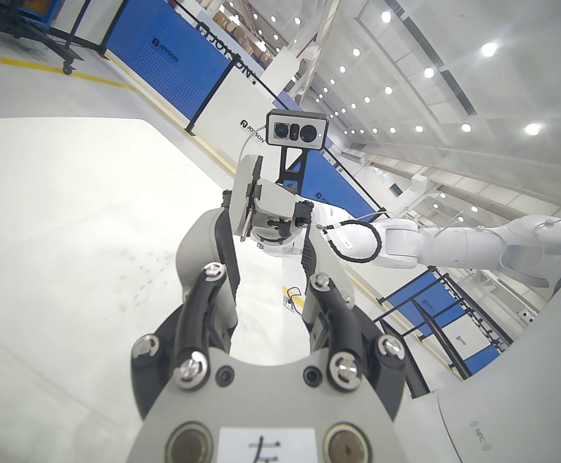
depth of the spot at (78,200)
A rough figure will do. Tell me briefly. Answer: 0.28 m, roughly.
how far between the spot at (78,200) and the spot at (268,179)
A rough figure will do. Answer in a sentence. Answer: The distance is about 2.94 m.
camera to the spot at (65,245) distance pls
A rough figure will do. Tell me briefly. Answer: Close to 0.23 m.
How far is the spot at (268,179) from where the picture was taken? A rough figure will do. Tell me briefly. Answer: Around 3.12 m.
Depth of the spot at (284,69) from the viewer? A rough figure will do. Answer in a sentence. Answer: Its depth is about 4.71 m.
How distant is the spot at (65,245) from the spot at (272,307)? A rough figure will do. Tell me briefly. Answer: Straight line: 0.38 m.
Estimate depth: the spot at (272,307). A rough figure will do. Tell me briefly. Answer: Somewhere near 0.48 m.
